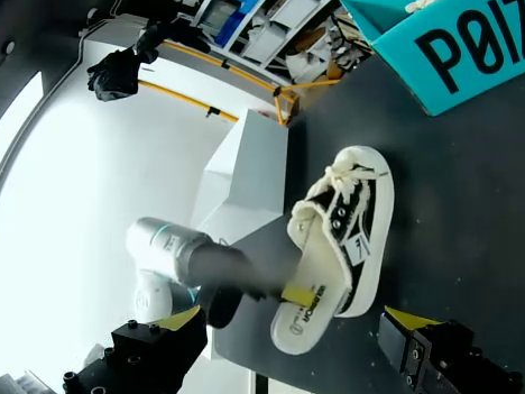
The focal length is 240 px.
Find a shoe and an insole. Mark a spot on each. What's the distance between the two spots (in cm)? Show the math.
Shoe: pixel (339, 226), depth ≈ 27.5 cm
Insole: pixel (298, 327), depth ≈ 26.7 cm
Offset across the image ≈ 13.0 cm
Depth offset = 27.5 − 26.7 = 0.8 cm
Total distance = √(offset across the image² + depth offset²) = √(13.0² + 0.8²) = 13.0 cm
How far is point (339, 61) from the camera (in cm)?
149.0
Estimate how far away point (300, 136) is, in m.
0.603
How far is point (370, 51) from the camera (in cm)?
124.9
